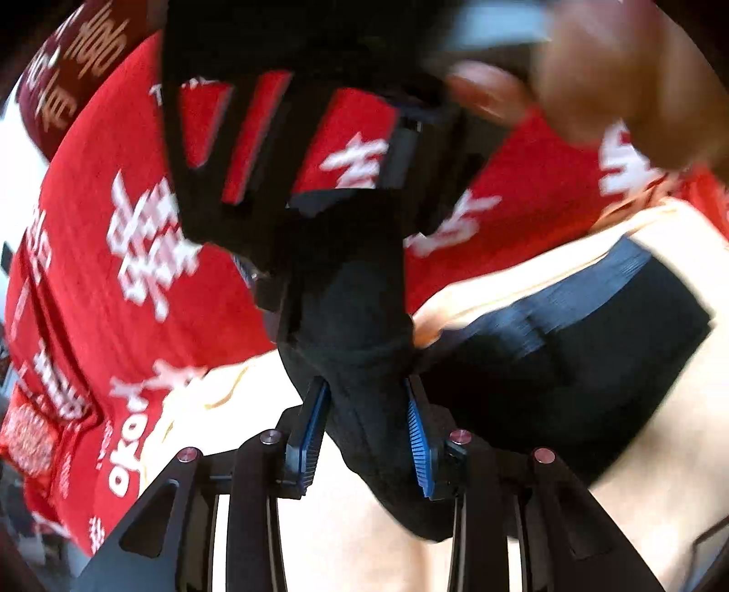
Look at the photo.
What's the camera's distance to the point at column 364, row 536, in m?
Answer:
0.185 metres
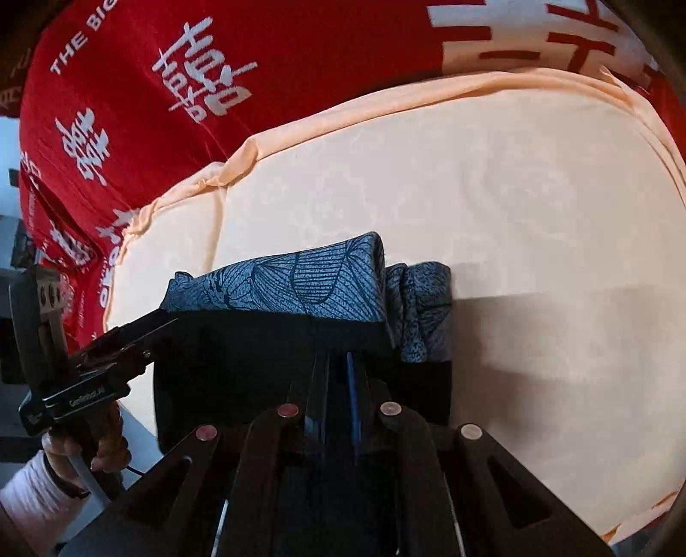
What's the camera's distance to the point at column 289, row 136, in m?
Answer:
0.251 metres
